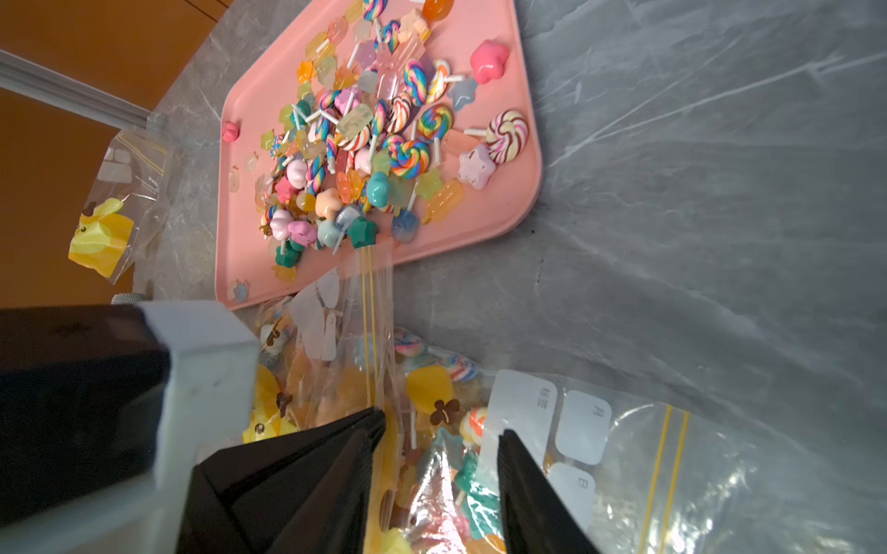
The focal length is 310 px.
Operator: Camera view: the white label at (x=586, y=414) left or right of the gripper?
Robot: right
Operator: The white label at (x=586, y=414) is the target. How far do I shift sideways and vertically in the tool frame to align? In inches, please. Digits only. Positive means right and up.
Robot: 2.7, -1.2
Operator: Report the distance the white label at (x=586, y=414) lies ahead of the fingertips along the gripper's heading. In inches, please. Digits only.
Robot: 1.5
